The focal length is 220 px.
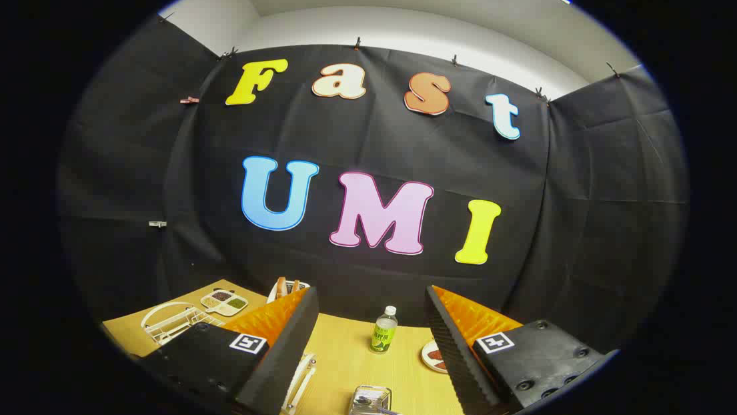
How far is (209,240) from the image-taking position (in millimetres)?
804

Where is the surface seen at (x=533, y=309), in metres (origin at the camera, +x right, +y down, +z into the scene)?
(0.817, 0.598, 0.739)

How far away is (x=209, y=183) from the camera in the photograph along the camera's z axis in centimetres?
78.5

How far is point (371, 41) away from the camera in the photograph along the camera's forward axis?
0.79 m

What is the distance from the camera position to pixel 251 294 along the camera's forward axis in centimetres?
72.6

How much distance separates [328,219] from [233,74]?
3.364 feet

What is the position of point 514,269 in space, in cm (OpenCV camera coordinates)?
(66.6, 33.4, 80.3)

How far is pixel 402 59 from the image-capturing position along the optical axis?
0.78 meters

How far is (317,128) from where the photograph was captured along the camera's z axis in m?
0.78

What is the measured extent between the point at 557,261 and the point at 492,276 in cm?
40.3

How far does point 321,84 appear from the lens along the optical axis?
78.0 centimetres

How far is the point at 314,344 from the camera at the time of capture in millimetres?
526

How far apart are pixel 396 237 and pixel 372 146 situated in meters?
0.40

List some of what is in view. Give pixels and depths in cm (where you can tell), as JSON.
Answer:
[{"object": "white wire dish rack", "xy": [170, 321]}, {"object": "small see-through basket", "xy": [369, 401]}, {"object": "small green-labelled bottle", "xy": [383, 330], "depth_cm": 49.8}, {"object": "wooden table", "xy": [343, 355], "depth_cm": 49.7}, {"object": "small white plate", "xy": [433, 356], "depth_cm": 49.3}]

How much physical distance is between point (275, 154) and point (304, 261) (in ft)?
1.60
